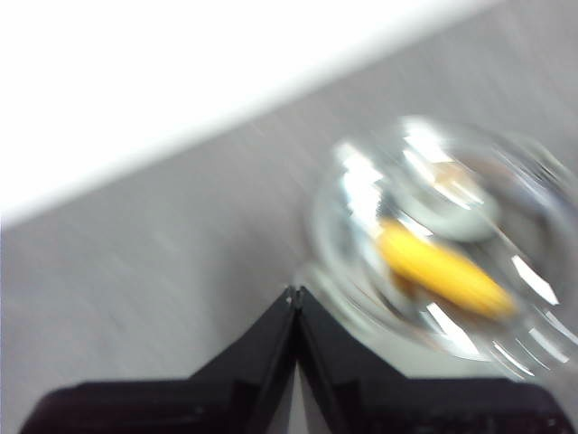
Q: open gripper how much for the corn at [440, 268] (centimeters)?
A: Approximately 5.1 centimeters.
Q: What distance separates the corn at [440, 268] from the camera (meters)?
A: It's 0.427 meters away.
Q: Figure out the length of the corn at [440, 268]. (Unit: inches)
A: About 6.1 inches.
